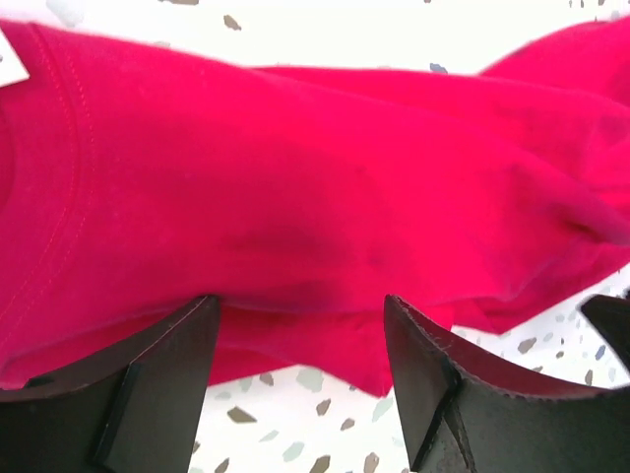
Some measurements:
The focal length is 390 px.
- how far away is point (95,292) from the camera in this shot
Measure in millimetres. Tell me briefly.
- The depth is 145 mm.
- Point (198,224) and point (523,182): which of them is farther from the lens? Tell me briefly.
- Point (523,182), it's more distant.
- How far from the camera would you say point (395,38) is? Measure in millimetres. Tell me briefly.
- Looks like 205 mm.
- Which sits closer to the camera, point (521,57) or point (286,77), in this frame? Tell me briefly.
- Pretty sure it's point (286,77).
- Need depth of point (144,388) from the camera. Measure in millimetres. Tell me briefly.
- 84 mm, roughly.
